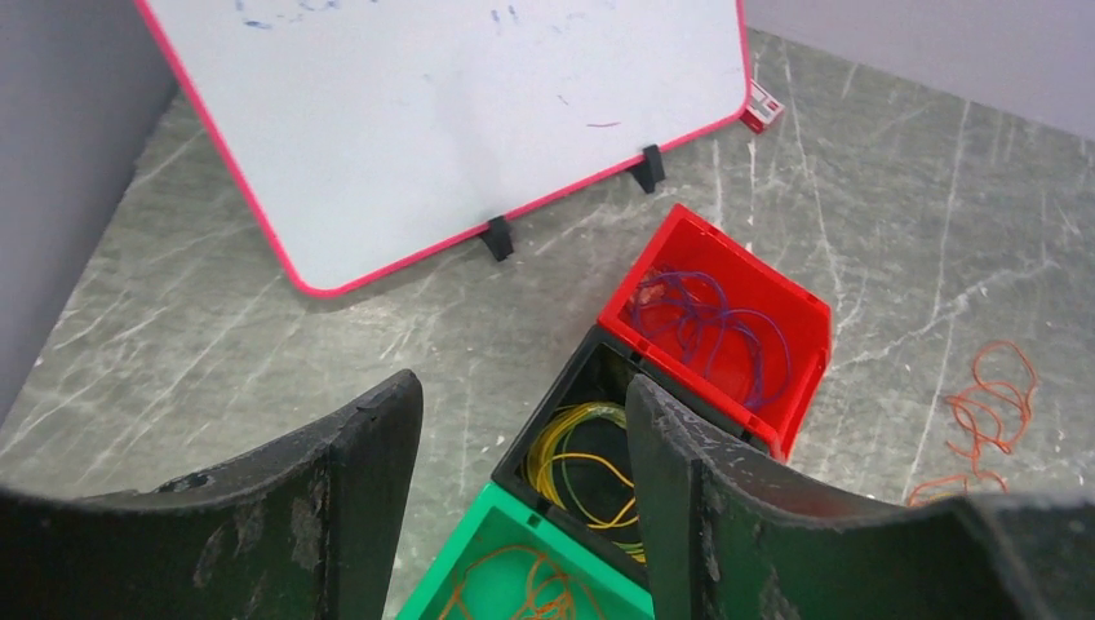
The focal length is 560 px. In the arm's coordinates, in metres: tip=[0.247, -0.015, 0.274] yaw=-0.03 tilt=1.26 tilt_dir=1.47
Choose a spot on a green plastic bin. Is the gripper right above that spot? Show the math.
Green plastic bin: at (500, 588)
Spot straight below the gripper: (454, 471)
Gap right in the image: about 0.036 m
Gap up in the image: about -0.075 m
Image right, in the arm's axes = (cos(yaw), sin(yaw)) = (cos(-0.03), sin(-0.03)) = (1.000, -0.030)
Image up, in the arm's axes = (-sin(yaw), cos(yaw)) = (0.030, 1.000)
Move = gap right * image right + gap up * image up = 0.036 * (1.000, -0.030) + (-0.075) * (0.030, 1.000) = (0.034, -0.076) m
New position = tip + move = (0.247, -0.015) + (0.034, -0.076) = (0.281, -0.091) m
Length of the move = sqrt(0.034^2 + (-0.076)^2) = 0.083 m
Lined up (within 0.02 m)? 0.083 >= 0.02, so no
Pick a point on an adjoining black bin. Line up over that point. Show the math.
Adjoining black bin: at (602, 367)
Spot straight below the gripper: (454, 471)
Gap right in the image: about 0.095 m
Gap up in the image: about 0.070 m
Image right, in the arm's axes = (cos(yaw), sin(yaw)) = (cos(-0.03), sin(-0.03)) = (1.000, -0.030)
Image up, in the arm's axes = (-sin(yaw), cos(yaw)) = (0.030, 1.000)
Move = gap right * image right + gap up * image up = 0.095 * (1.000, -0.030) + 0.070 * (0.030, 1.000) = (0.097, 0.067) m
New position = tip + move = (0.247, -0.015) + (0.097, 0.067) = (0.344, 0.052) m
Length of the move = sqrt(0.097^2 + 0.067^2) = 0.118 m
Lined up before the move (within 0.02 m)? 0.118 >= 0.02, so no
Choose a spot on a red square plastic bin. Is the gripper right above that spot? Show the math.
Red square plastic bin: at (705, 351)
Spot straight below the gripper: (454, 471)
Gap right in the image: about 0.199 m
Gap up in the image: about 0.102 m
Image right, in the arm's axes = (cos(yaw), sin(yaw)) = (cos(-0.03), sin(-0.03)) = (1.000, -0.030)
Image up, in the arm's axes = (-sin(yaw), cos(yaw)) = (0.030, 1.000)
Move = gap right * image right + gap up * image up = 0.199 * (1.000, -0.030) + 0.102 * (0.030, 1.000) = (0.202, 0.096) m
New position = tip + move = (0.247, -0.015) + (0.202, 0.096) = (0.449, 0.081) m
Length of the move = sqrt(0.202^2 + 0.096^2) = 0.224 m
Lined up (within 0.02 m)? 0.224 >= 0.02, so no
